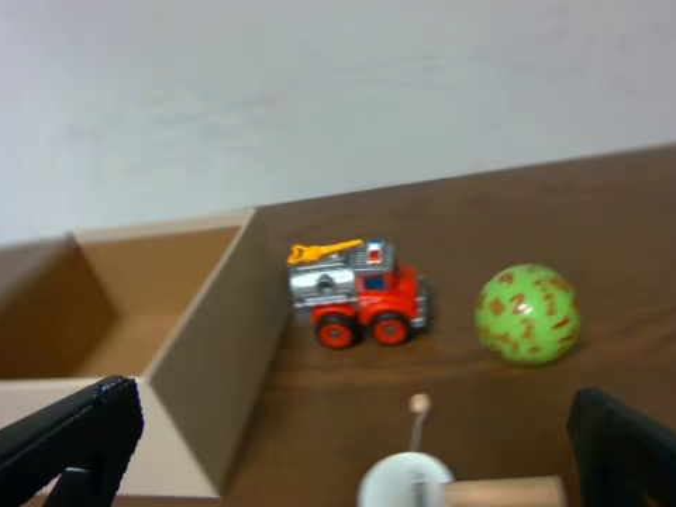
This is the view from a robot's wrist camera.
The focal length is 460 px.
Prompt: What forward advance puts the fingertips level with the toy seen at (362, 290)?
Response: 8.7 inches ahead.

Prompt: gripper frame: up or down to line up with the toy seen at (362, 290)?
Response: It's down in the gripper's frame.

